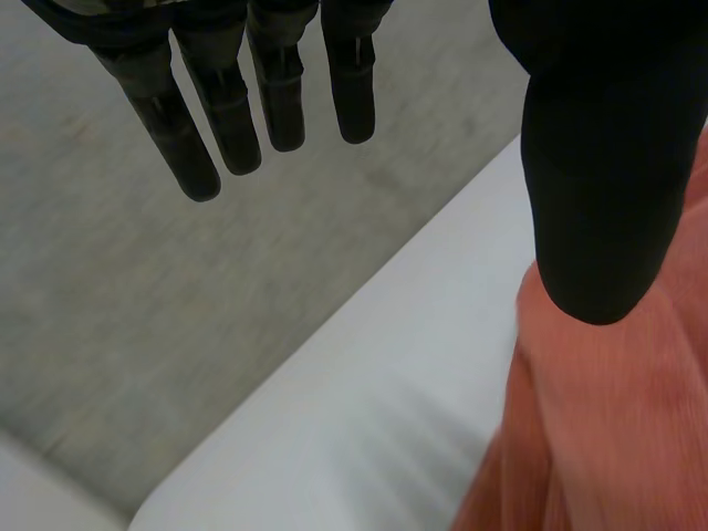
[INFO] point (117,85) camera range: 53.9 cm.
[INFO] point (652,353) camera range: 26.0 cm.
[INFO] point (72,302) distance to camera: 54.3 cm.
